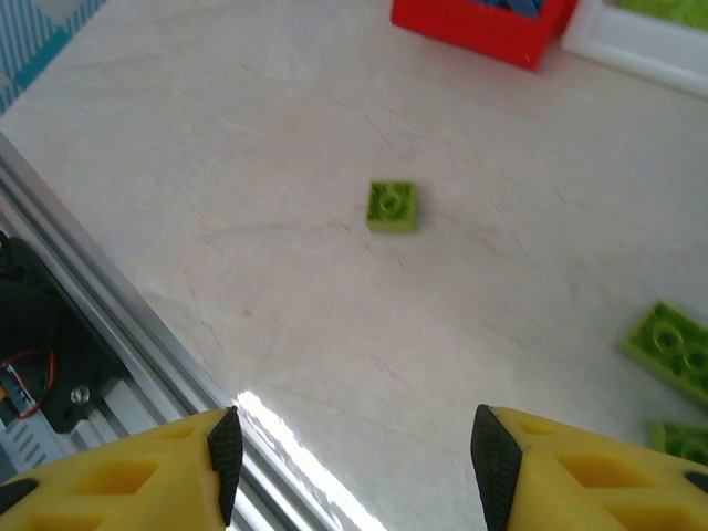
**how wide is the small lime-green square brick near <392, 212>, more than 1 cm?**
yes

**How far off is the small lime-green square brick near <392, 212> from the lime green lego near <669, 343> (centimeters)? Digits only.**
17.6

**What's the range from the camera to the lime green lego near <669, 343> (centimeters)? Digits only.**
23.2

